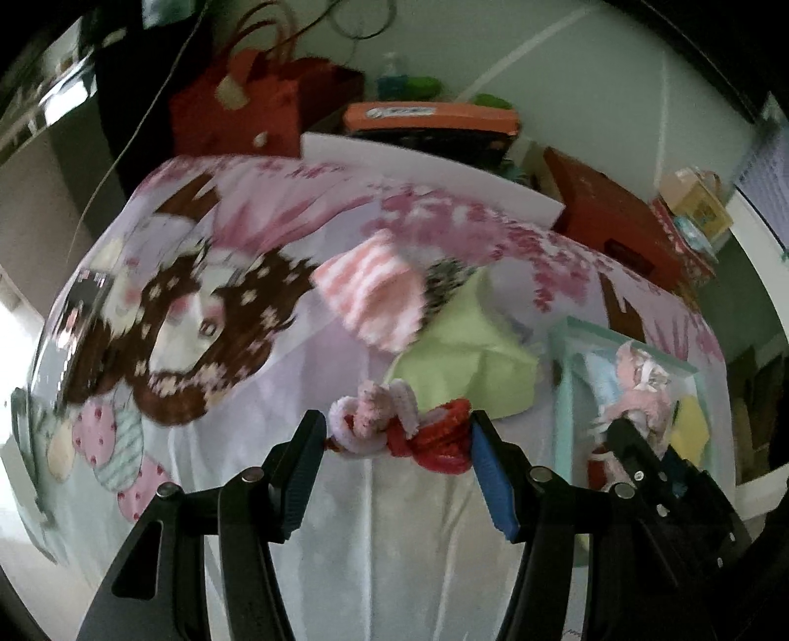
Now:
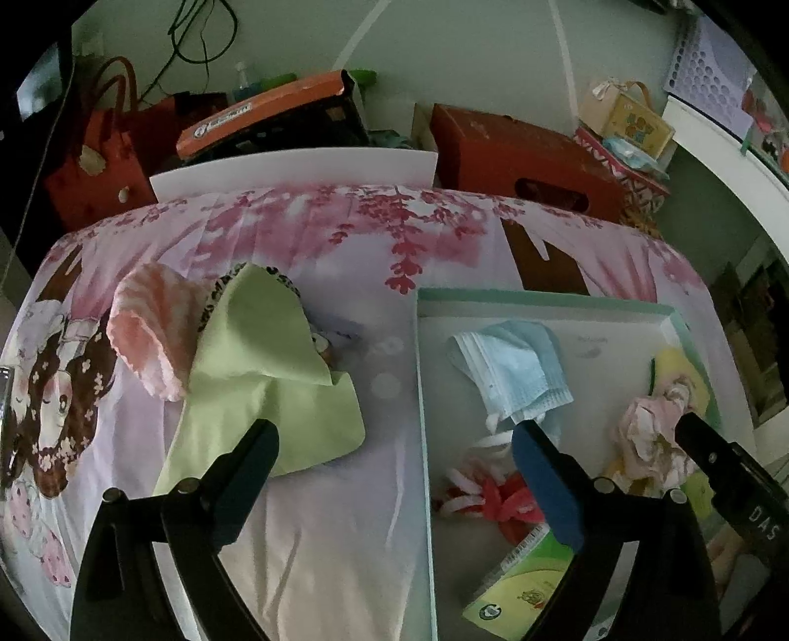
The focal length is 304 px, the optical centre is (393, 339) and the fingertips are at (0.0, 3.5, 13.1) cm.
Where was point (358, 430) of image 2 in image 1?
[530, 399]
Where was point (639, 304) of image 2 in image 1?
[676, 360]
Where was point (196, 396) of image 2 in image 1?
[413, 353]
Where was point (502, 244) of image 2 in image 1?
[598, 292]
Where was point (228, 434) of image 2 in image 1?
[452, 387]
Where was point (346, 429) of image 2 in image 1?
[524, 398]
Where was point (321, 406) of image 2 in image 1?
[514, 379]
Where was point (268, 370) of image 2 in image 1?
[498, 347]
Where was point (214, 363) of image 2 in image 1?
[453, 332]
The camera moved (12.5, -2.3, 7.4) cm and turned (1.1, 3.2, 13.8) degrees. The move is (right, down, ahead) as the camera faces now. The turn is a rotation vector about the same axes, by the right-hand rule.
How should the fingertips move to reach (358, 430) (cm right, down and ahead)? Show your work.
In image 1: (530, 399)
Lens distortion: too large to triangulate
Estimated depth ≈ 15.6 cm
Right of the camera = (x - centre x) · depth / focal length = (358 - 393) · 15.6 / 304 = -1.8 cm
Down from the camera = (y - centre y) · depth / focal length = (430 - 339) · 15.6 / 304 = 4.7 cm
From the fingertips = (right, down, depth) - fingertips = (-1.8, 4.7, 15.6) - (0.0, 3.5, 13.1) = (-1.8, 1.2, 2.5) cm
Between the fingers? no
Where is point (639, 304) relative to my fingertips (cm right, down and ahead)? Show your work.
In image 1: (676, 360)
Lens distortion: too large to triangulate
Estimated depth ≈ 21.4 cm
Right of the camera ≈ 23.1 cm
Down from the camera ≈ -3.3 cm
From the fingertips = (right, down, depth) - fingertips = (23.1, -3.3, 21.4) - (0.0, 3.5, 13.1) = (23.1, -6.8, 8.3) cm
Between the fingers? no
